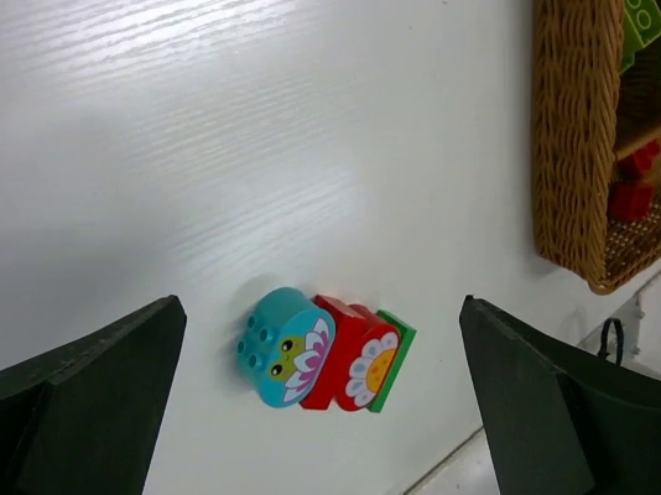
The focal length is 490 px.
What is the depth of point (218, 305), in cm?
27.0
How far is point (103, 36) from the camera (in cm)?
19.8
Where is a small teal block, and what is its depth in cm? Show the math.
Position in the image: (284, 345)
Endpoints: (261, 396), (306, 297)
Apparent size = √((306 − 261)² + (396 − 297)²) = 109 px
Physical size ≈ 6.0 cm
Depth = focal length × physical size / apparent size = 490 × 6.0 / 109 = 27.0 cm
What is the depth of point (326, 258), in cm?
30.2
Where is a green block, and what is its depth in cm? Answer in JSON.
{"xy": [407, 333], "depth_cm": 32.2}
